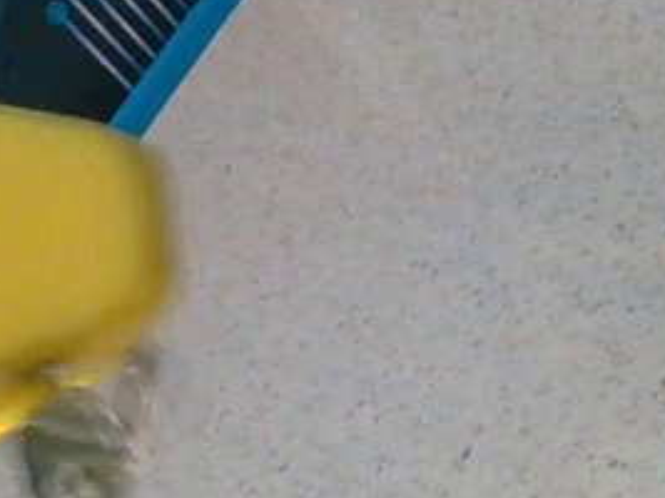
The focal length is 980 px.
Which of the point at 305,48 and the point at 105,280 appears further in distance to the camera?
the point at 305,48

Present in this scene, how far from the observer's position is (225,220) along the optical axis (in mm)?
628

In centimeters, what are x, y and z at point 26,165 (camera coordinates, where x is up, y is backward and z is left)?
(0.7, -8.1, 2.6)

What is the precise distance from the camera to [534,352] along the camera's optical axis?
44.8 centimetres

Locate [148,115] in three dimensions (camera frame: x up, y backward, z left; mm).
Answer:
(109, -786, 152)

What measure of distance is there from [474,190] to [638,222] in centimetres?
9.4

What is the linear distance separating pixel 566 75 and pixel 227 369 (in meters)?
0.24

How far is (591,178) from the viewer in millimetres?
491

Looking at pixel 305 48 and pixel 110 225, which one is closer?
pixel 110 225

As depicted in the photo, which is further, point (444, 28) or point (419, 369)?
point (444, 28)

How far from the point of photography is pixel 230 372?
1.772 ft

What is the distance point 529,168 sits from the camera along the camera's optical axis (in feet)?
1.69

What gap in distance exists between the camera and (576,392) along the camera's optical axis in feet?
1.39

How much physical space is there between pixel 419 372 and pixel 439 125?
6.47 inches

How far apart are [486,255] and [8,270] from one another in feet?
1.40

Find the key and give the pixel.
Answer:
(83,449)

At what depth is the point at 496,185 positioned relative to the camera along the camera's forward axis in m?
0.52

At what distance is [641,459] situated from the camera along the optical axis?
1.290ft
